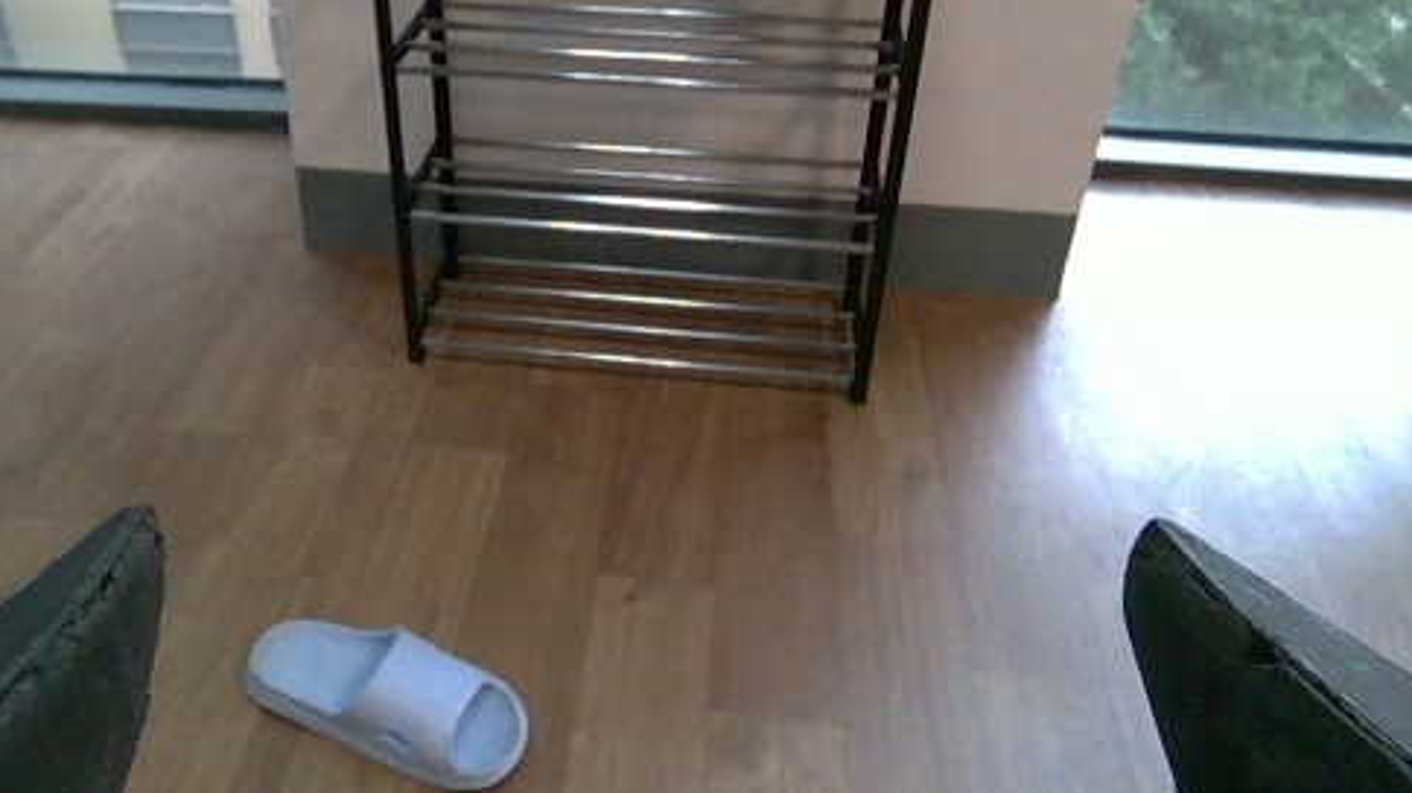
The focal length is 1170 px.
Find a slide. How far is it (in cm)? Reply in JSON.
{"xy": [392, 701], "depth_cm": 77.4}
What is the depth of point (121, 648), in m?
0.090
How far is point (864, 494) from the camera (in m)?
1.007
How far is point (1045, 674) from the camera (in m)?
0.847
